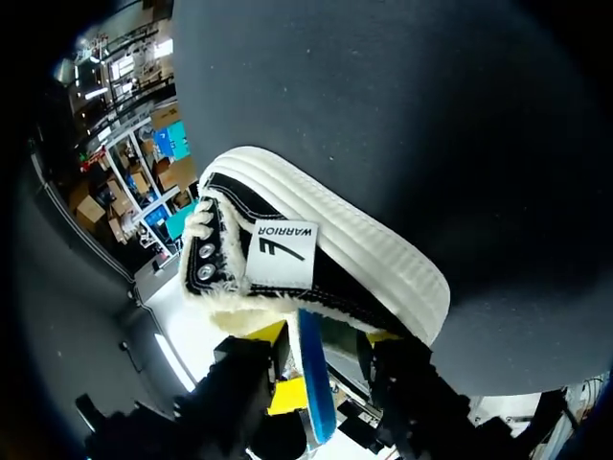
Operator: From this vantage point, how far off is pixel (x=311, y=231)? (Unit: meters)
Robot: Around 0.10 meters.
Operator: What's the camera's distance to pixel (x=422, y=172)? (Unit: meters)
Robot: Roughly 0.07 meters.
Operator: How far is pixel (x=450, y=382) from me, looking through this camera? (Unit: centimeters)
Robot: I'd estimate 14 centimeters.
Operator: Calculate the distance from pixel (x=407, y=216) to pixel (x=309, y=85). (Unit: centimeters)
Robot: roughly 8 centimeters
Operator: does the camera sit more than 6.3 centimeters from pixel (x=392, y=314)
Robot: Yes.
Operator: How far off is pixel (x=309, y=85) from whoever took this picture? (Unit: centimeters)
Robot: The camera is 8 centimeters from pixel (x=309, y=85).
